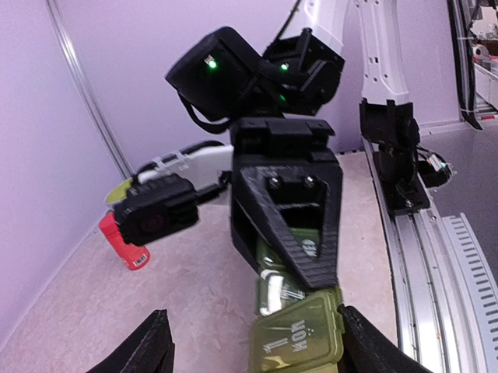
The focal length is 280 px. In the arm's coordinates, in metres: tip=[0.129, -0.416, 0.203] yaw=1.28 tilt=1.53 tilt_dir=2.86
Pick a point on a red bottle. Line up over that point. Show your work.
Red bottle: pixel (134, 256)
Going straight down, the gripper lands at: (267, 344)
Gap right in the image ≈ -0.272 m
Gap up in the image ≈ 0.286 m
Image right, in the arm's axes = (cos(yaw), sin(yaw)) = (cos(1.28), sin(1.28)) = (0.287, 0.958)
Image up, in the arm's axes = (-sin(yaw), cos(yaw)) = (-0.958, 0.287)
Move = gap right × image right + gap up × image up = -0.272 × (0.287, 0.958) + 0.286 × (-0.958, 0.287) = (-0.352, -0.178) m
New position = tip + move = (0.129, -0.416) + (-0.352, -0.178) = (-0.223, -0.594) m
Distance to move = √((-0.352)² + (-0.178)²) = 0.394 m
Already lined up (within 0.02 m)? 0.394 ≥ 0.02, so no
